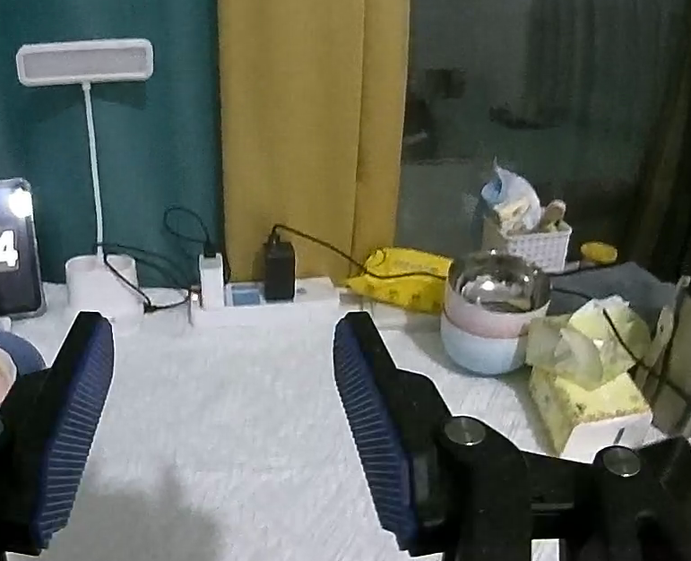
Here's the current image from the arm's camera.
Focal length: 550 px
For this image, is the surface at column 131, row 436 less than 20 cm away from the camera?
no
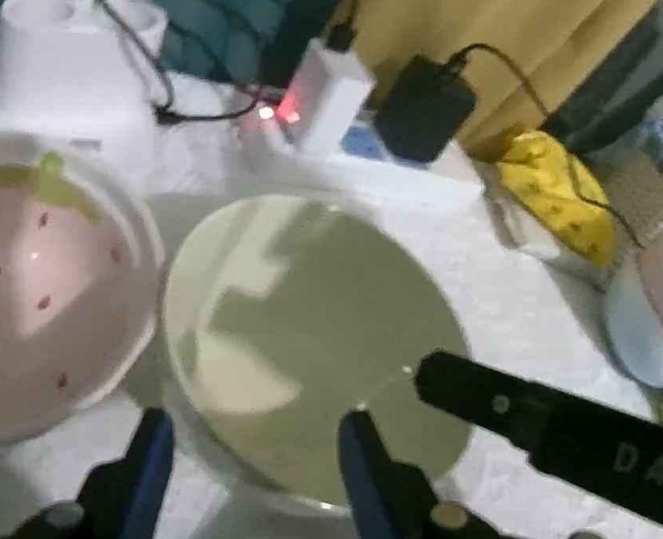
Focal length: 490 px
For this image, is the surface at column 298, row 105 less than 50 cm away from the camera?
yes
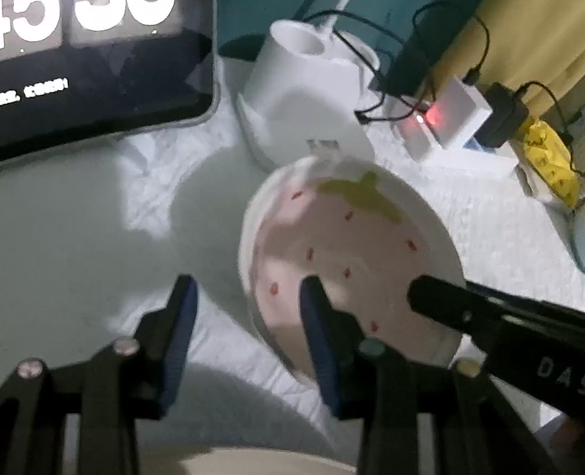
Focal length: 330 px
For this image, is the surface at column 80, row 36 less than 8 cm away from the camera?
no
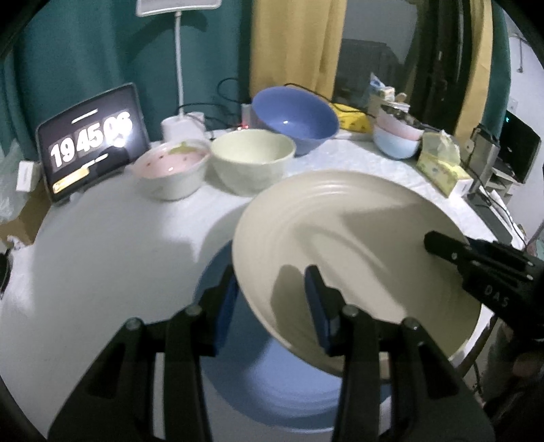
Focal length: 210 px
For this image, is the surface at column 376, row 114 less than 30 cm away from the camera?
no
